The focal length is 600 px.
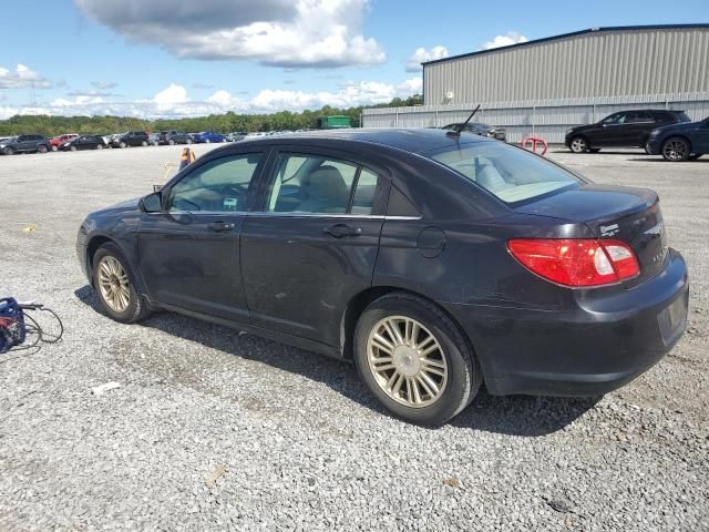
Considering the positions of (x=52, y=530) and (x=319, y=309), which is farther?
(x=319, y=309)

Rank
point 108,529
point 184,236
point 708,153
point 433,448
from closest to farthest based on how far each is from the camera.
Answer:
point 108,529, point 433,448, point 184,236, point 708,153

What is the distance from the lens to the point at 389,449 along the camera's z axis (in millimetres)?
3148

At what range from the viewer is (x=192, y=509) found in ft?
8.95

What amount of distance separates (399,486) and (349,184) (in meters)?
1.73

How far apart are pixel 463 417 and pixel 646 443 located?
0.95 meters

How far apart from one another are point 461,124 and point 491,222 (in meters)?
1.60

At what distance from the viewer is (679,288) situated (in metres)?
3.21

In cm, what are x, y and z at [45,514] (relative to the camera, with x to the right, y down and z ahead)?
(-141, 114, 272)

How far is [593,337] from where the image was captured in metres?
2.79

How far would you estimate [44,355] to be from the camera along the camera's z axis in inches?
180

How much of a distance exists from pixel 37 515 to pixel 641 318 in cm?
297

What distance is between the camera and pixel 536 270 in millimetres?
2840

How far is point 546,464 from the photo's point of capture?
2.95 metres

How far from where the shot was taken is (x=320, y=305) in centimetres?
363

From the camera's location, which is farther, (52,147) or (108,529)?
(52,147)

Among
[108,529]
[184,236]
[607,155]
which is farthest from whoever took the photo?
[607,155]

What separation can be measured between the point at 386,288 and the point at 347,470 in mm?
994

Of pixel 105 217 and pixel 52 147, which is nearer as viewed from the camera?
pixel 105 217

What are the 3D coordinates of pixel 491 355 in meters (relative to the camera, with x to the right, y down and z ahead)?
(0.69, 0.45, 3.03)

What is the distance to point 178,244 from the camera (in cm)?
446

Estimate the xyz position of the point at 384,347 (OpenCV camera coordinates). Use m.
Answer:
(0.17, 0.47, 3.42)

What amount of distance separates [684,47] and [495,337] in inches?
1422
